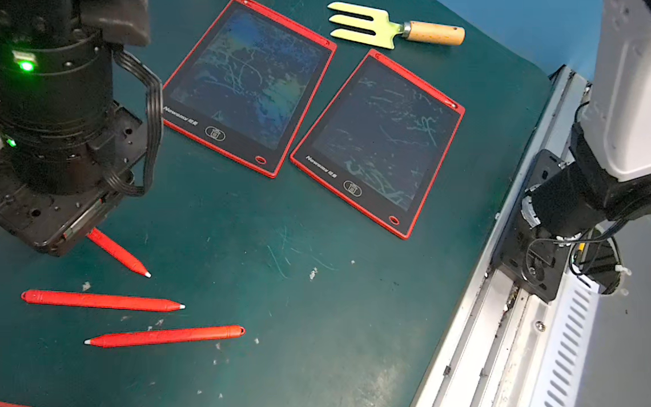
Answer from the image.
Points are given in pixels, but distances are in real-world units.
The Euclidean distance from the point at (303, 396) to the point at (183, 44) measures 35.6 cm.
The Euclidean distance from the point at (406, 399) to the point at (354, 2) measures 48.1 cm.
The Euclidean distance from the point at (624, 3) to the point at (288, 123) measures 27.1 cm.
